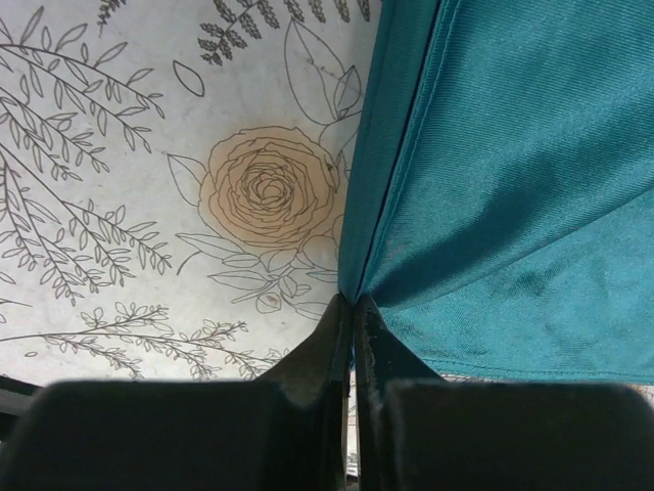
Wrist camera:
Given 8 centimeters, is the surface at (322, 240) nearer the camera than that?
nope
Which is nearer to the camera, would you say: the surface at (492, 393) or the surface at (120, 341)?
the surface at (492, 393)
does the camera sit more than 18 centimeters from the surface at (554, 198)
nope
